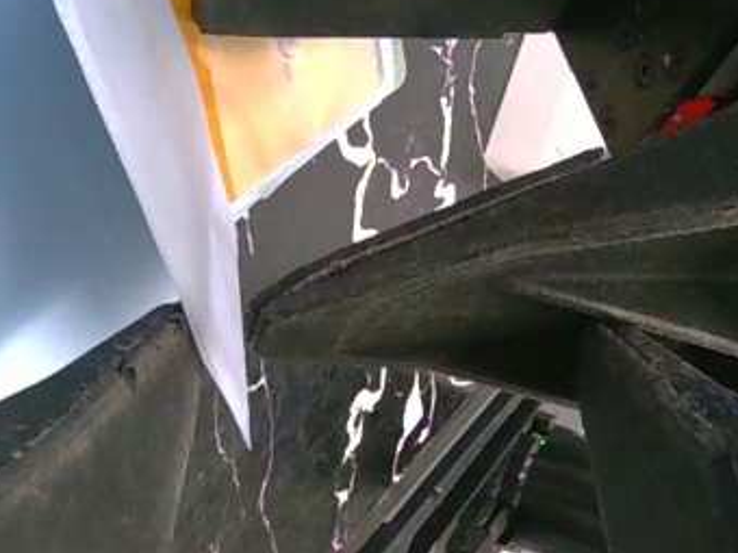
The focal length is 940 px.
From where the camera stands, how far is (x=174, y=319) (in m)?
0.139

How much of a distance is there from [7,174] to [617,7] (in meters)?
0.111

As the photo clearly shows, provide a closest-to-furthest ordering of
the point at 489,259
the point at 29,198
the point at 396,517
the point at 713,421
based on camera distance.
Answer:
the point at 713,421 < the point at 489,259 < the point at 29,198 < the point at 396,517

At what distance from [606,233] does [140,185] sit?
59mm

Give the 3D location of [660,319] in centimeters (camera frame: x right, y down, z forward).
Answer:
(4.0, 0.6, 12.9)

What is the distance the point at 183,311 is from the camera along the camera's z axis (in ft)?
0.467

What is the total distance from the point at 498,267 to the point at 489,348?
0.020m

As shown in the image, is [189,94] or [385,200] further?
[385,200]

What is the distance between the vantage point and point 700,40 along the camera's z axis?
0.149m

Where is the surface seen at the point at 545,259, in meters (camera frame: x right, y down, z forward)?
(0.023, -0.002, 0.124)

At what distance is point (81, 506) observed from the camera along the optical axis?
0.099 metres

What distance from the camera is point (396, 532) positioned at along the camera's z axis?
0.364 m

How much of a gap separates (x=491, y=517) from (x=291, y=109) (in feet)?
0.927

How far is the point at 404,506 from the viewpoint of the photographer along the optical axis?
0.365 metres

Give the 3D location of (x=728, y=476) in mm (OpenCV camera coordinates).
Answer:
(32, 18, 84)

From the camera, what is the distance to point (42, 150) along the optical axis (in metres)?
0.159

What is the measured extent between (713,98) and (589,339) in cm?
4.6

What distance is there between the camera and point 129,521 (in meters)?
0.115

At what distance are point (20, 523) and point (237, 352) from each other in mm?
76

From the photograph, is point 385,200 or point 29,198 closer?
point 29,198

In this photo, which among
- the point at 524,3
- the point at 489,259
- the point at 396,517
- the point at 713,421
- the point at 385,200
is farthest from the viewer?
the point at 396,517

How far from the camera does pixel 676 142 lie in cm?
11.2

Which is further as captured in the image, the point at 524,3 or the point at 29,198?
the point at 524,3
